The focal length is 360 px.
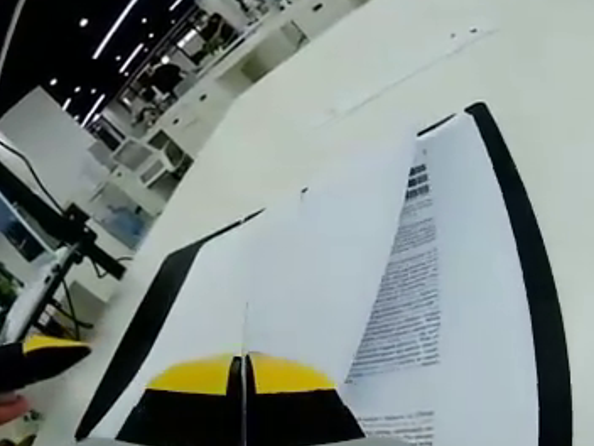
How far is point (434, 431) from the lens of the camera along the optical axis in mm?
132

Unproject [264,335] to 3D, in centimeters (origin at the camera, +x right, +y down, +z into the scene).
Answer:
(-2.3, 8.5, 26.1)

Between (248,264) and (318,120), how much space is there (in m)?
0.252

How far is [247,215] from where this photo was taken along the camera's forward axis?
446 millimetres

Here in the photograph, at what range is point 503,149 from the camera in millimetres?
223

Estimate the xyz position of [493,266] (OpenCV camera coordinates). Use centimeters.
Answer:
(10.8, 2.4, 17.2)

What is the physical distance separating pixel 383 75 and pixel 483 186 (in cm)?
29.6

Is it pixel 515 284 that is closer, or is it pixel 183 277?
pixel 515 284

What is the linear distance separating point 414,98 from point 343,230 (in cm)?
18.2

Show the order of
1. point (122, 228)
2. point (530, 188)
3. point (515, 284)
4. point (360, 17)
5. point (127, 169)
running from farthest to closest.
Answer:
point (122, 228) → point (127, 169) → point (360, 17) → point (530, 188) → point (515, 284)

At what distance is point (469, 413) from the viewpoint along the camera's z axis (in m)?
0.128

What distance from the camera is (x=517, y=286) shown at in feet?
0.508

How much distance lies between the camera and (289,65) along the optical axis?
0.941 metres

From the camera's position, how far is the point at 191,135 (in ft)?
9.147

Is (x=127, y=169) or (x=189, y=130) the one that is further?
(x=127, y=169)

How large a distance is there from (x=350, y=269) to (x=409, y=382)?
0.101 metres

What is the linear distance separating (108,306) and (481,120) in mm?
638

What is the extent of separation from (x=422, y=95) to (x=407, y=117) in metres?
0.036

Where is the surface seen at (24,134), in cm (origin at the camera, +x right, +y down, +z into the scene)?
(-347.0, -113.1, 351.8)

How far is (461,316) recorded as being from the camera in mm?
167

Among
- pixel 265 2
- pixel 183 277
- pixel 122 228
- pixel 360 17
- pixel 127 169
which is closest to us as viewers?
pixel 183 277

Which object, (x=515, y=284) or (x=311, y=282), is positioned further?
(x=311, y=282)

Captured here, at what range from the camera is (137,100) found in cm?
506.0
